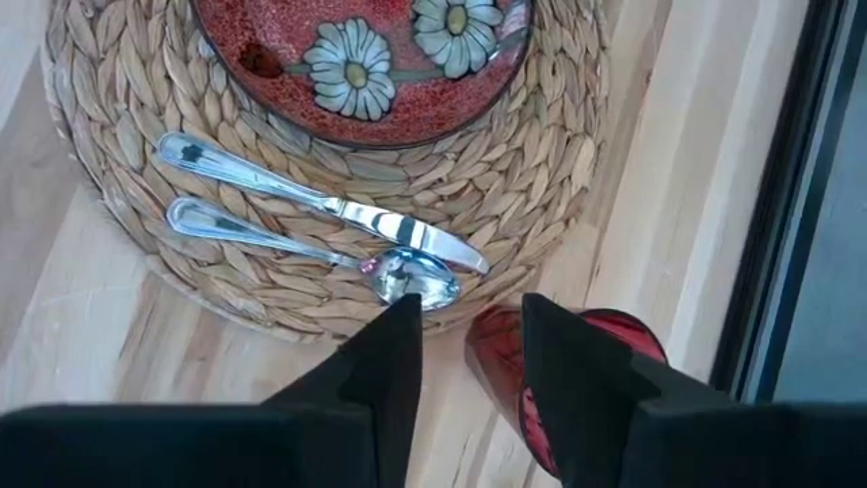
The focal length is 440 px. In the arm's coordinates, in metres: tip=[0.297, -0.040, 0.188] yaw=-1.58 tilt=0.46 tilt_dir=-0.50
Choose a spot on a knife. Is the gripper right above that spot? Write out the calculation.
Knife: pixel (325, 204)
Going straight down, the gripper lands at: (387, 286)
Gap right in the picture ≈ -0.037 m
Gap up in the picture ≈ 0.052 m
Picture right, in the arm's axes = (cos(yaw), sin(yaw)) = (cos(-1.58), sin(-1.58)) = (-0.009, -1.000)
Picture up, in the arm's axes = (-sin(yaw), cos(yaw)) = (1.000, -0.009)
Move = gap right × picture right + gap up × picture up = -0.037 × (-0.009, -1.000) + 0.052 × (1.000, -0.009) = (0.052, 0.037) m
New position = tip + move = (0.297, -0.040) + (0.052, 0.037) = (0.349, -0.003) m
Distance to move = √(0.052² + 0.037²) = 0.064 m
Lined up (within 0.02 m)? 0.064 ≥ 0.02, so no
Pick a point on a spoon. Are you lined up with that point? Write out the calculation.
Spoon: pixel (319, 251)
Going straight down, the gripper lands at: (387, 286)
Gap right in the picture ≈ -0.041 m
Gap up in the picture ≈ 0.022 m
Picture right, in the arm's axes = (cos(yaw), sin(yaw)) = (cos(-1.58), sin(-1.58)) = (-0.009, -1.000)
Picture up, in the arm's axes = (-sin(yaw), cos(yaw)) = (1.000, -0.009)
Move = gap right × picture right + gap up × picture up = -0.041 × (-0.009, -1.000) + 0.022 × (1.000, -0.009) = (0.022, 0.041) m
New position = tip + move = (0.297, -0.040) + (0.022, 0.041) = (0.319, 0.001) m
Distance to move = √(0.022² + 0.041²) = 0.047 m
Lined up (within 0.02 m)? 0.047 ≥ 0.02, so no
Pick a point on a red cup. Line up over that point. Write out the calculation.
Red cup: pixel (499, 355)
Going straight down, the gripper lands at: (387, 286)
Gap right in the picture ≈ 0.059 m
Gap up in the picture ≈ -0.037 m
Picture right, in the arm's axes = (cos(yaw), sin(yaw)) = (cos(-1.58), sin(-1.58)) = (-0.009, -1.000)
Picture up, in the arm's axes = (-sin(yaw), cos(yaw)) = (1.000, -0.009)
Move = gap right × picture right + gap up × picture up = 0.059 × (-0.009, -1.000) + (-0.037) × (1.000, -0.009) = (-0.038, -0.059) m
New position = tip + move = (0.297, -0.040) + (-0.038, -0.059) = (0.259, -0.099) m
Distance to move = √((-0.038)² + (-0.059)²) = 0.070 m
Already lined up (within 0.02 m)? 0.070 ≥ 0.02, so no
